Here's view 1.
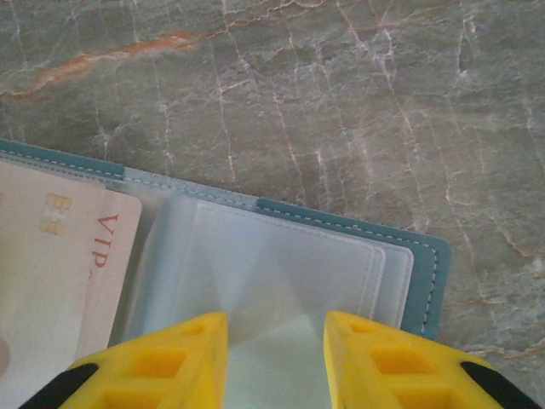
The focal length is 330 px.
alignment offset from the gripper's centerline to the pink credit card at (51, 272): left by 7 cm, up by 1 cm
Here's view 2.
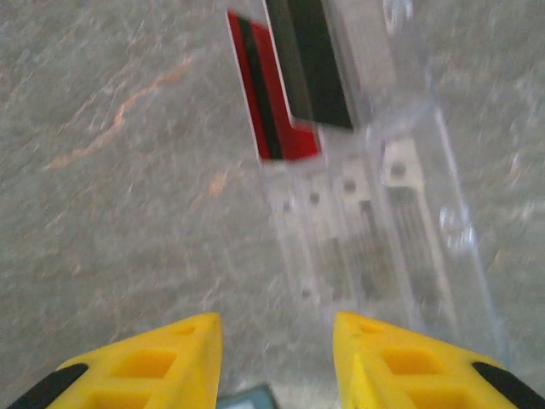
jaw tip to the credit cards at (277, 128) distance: 11 cm
